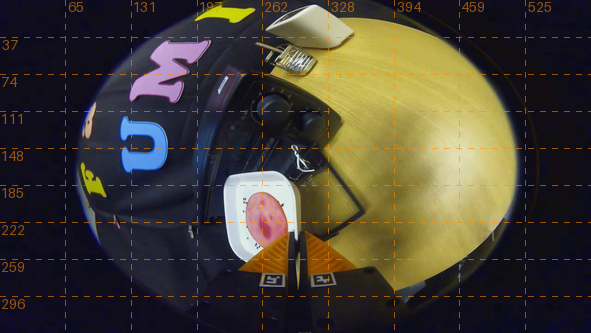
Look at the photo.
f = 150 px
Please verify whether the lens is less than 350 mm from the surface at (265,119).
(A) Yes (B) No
(A) Yes
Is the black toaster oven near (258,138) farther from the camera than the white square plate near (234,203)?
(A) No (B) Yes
(A) No
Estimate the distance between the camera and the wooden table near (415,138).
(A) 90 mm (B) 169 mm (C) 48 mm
(B) 169 mm
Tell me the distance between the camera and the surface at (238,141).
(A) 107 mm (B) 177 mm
(B) 177 mm
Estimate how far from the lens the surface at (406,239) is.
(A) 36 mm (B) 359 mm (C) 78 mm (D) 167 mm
(D) 167 mm
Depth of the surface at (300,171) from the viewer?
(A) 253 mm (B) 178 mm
(A) 253 mm
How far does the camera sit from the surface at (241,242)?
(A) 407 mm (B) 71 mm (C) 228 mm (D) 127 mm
(C) 228 mm
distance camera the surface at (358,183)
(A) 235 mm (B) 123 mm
(A) 235 mm
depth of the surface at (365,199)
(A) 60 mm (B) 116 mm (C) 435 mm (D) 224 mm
(D) 224 mm
